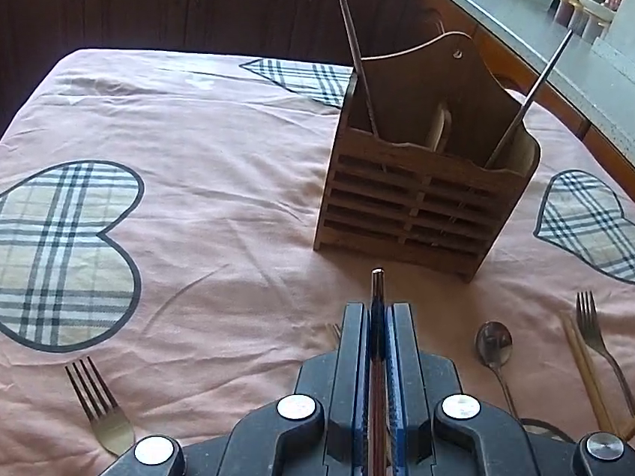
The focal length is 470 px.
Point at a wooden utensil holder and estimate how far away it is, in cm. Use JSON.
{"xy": [397, 199], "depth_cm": 38.0}
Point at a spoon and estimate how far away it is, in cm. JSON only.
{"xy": [492, 341], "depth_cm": 36.9}
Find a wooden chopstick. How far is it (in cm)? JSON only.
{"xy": [576, 344], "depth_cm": 39.0}
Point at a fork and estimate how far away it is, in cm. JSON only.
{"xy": [114, 432], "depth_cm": 24.1}
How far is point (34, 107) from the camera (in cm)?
46.1
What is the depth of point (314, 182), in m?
0.485
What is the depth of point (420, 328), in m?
0.374
